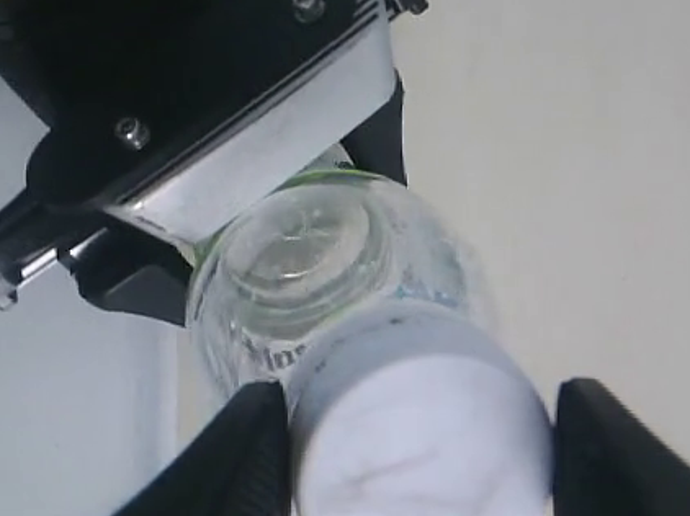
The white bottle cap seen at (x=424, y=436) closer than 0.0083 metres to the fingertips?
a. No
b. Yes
a. No
